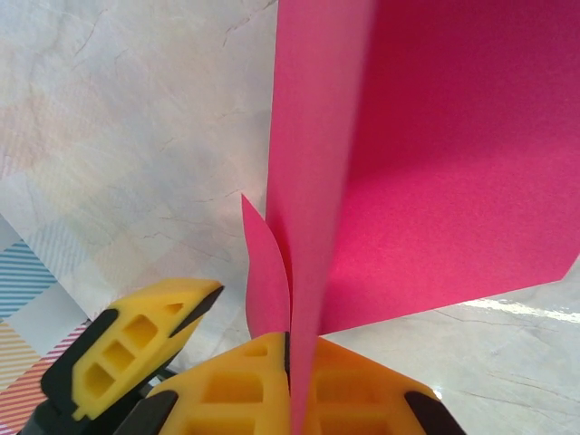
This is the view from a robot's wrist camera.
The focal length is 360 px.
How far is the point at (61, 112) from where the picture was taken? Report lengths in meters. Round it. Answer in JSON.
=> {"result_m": 0.21}
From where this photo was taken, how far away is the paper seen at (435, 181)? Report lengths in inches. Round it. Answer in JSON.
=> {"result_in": 4}
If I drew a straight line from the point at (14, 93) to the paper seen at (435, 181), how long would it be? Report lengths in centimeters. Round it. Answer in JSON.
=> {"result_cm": 27}
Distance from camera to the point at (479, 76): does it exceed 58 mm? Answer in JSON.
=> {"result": true}
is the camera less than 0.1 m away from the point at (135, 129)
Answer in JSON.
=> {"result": false}
